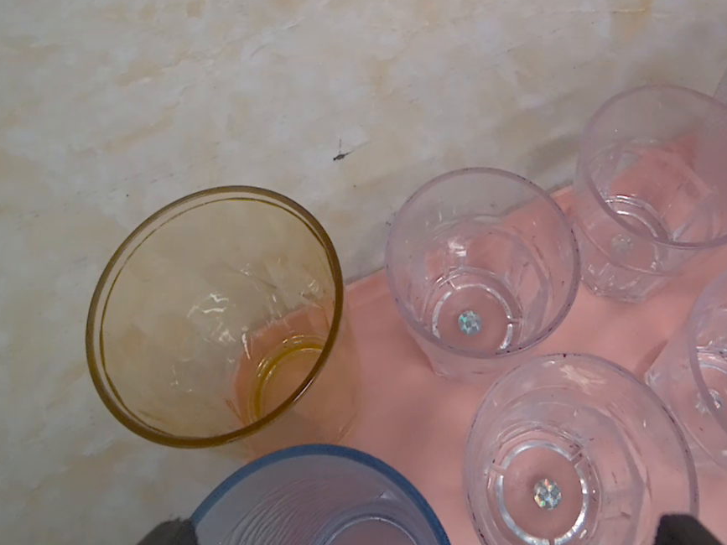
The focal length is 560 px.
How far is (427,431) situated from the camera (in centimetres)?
30.2

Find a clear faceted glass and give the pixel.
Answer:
(571, 486)

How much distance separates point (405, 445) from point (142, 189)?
23.3cm

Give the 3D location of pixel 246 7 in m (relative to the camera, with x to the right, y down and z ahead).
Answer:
(-0.089, -0.196, 0.440)

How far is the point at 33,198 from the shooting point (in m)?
0.395

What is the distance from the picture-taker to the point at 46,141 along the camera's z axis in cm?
41.2

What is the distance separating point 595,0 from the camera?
40.2cm

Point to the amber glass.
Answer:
(215, 327)

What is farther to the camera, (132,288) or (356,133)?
(356,133)

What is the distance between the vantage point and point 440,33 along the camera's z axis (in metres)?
0.408

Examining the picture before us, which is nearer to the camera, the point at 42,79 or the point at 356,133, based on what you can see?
the point at 356,133

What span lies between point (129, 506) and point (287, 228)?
18.5 centimetres

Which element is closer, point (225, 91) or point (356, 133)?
point (356, 133)

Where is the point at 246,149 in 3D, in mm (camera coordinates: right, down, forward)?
(-77, -80, 389)

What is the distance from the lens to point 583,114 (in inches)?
14.41

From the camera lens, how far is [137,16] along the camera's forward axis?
450mm

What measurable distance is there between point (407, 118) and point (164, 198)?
169 millimetres

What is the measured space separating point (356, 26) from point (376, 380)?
25.3 cm

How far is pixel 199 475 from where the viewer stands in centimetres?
31.2
